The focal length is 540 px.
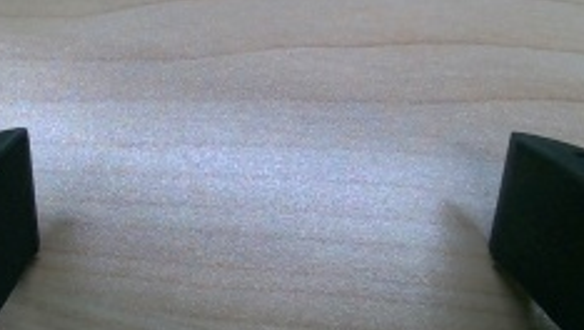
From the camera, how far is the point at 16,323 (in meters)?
0.054

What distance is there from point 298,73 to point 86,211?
0.103 ft

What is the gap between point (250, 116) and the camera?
0.068 meters

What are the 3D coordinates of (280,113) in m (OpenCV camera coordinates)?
(-0.002, -0.006, 0.068)

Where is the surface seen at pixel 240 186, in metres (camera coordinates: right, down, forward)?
(-0.006, 0.002, 0.064)

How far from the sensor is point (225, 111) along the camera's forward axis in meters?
0.067

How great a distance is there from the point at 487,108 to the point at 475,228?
0.052ft

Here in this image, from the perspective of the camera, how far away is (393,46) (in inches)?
2.89

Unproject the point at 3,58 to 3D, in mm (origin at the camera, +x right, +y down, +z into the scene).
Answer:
(-38, -14, 66)

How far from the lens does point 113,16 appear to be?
0.070m

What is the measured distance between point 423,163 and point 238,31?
0.029 meters

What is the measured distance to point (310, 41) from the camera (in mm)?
72

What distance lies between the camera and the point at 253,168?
65mm

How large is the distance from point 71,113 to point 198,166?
0.018 metres

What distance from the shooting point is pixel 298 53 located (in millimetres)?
71

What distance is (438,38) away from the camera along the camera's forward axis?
74mm

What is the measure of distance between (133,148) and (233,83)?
1.5 cm

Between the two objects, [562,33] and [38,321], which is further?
[562,33]

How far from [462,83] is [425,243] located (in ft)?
0.072
